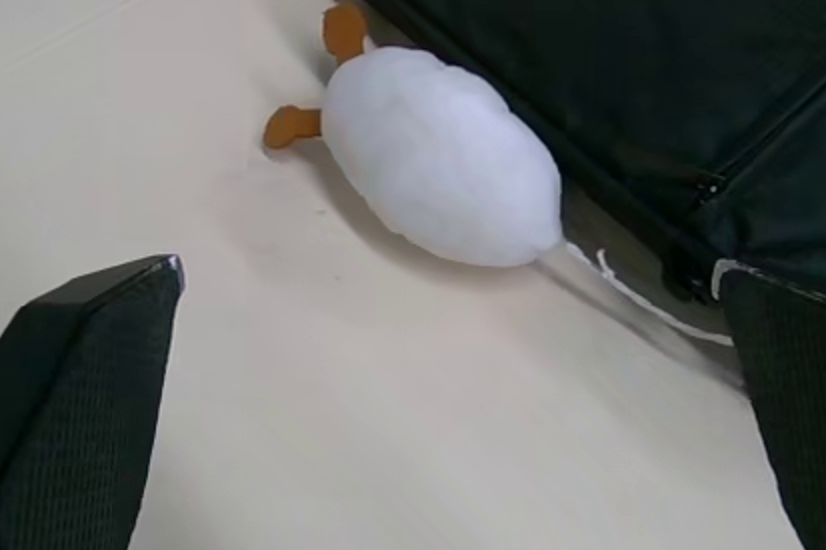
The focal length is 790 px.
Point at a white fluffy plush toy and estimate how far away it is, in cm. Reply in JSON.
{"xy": [443, 155], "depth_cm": 25.5}
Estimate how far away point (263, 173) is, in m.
0.30
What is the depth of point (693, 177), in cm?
24.2
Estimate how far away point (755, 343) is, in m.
0.09
